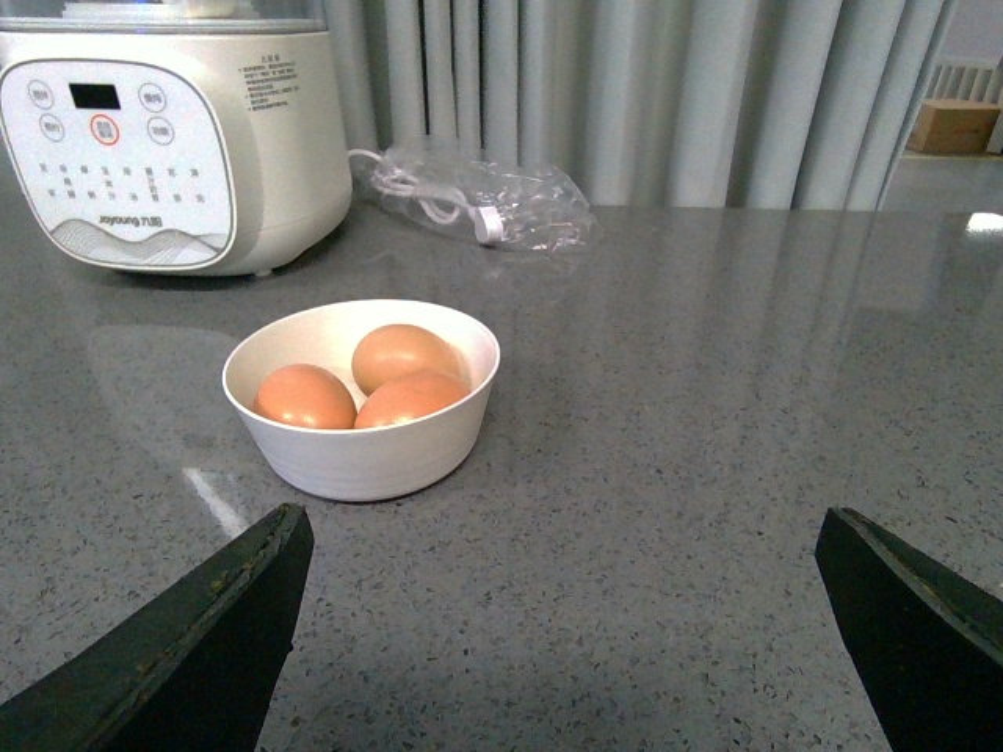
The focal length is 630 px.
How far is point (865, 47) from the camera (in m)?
0.588
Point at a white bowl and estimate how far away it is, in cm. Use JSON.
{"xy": [367, 462], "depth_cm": 23.8}
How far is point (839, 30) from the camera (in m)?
0.593
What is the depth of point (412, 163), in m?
0.634
